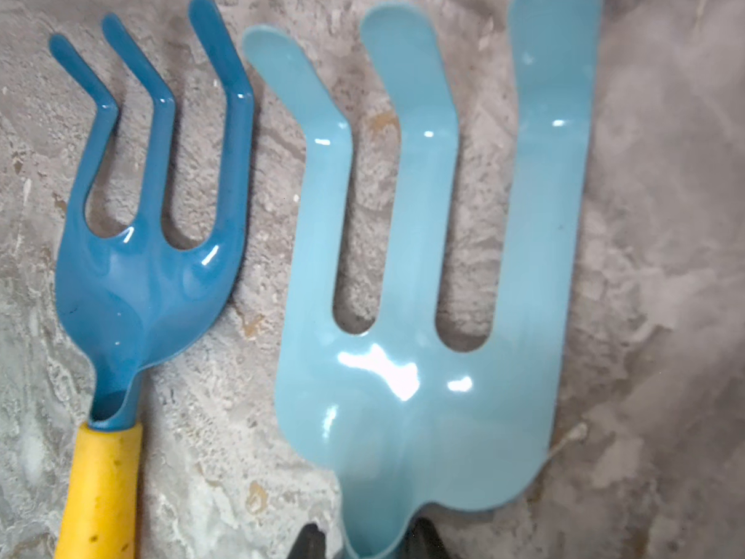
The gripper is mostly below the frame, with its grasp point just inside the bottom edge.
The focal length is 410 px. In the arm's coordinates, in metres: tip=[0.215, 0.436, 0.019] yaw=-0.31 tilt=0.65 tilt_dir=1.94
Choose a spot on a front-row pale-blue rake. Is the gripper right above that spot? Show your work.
Front-row pale-blue rake: pixel (417, 363)
Going straight down, the gripper lands at: (373, 546)
Error right in the picture ≈ 0.009 m
Error up in the picture ≈ 0.040 m
Picture right, in the arm's axes = (cos(yaw), sin(yaw)) = (cos(-0.31), sin(-0.31)) = (0.952, -0.305)
Picture up, in the arm's axes = (-sin(yaw), cos(yaw)) = (0.305, 0.952)
Move = error right * picture right + error up * picture up = 0.009 * (0.952, -0.305) + 0.040 * (0.305, 0.952) = (0.021, 0.035) m
New position = tip + move = (0.215, 0.436) + (0.021, 0.035) = (0.236, 0.471) m
Length of the move = sqrt(0.021^2 + 0.035^2) = 0.041 m
Lined up (within 0.02 m)? 0.041 >= 0.02, so no
